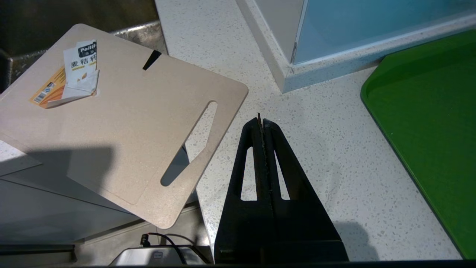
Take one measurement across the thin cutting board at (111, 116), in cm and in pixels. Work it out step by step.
Real span ≈ 24.8 cm
Edge pixels: (76, 181), (149, 49)
Span in pixels = sqrt((149 - 76)^2 + (181 - 49)^2) = 151 px
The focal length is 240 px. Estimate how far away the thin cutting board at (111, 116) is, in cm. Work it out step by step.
Distance from the camera = focal length * real span / span in pixels = 240 * 24.8 / 151 = 39.4 cm
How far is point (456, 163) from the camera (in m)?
0.320
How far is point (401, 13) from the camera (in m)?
0.324
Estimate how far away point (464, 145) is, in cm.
33.1
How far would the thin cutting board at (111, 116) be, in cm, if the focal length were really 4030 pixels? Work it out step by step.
Distance from the camera = focal length * real span / span in pixels = 4030 * 24.8 / 151 = 661.9 cm
